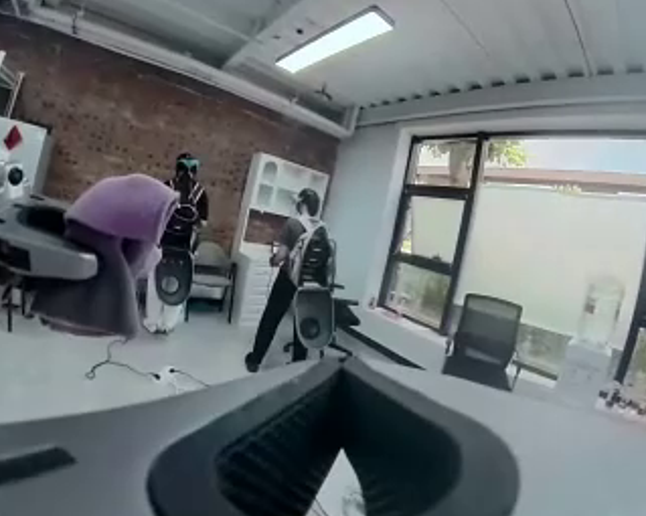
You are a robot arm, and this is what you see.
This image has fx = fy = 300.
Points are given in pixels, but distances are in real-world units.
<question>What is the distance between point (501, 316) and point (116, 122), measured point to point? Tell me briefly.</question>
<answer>Estimated: 13.6 feet.</answer>
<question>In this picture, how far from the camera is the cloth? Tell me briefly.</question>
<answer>Depth: 0.7 feet.</answer>
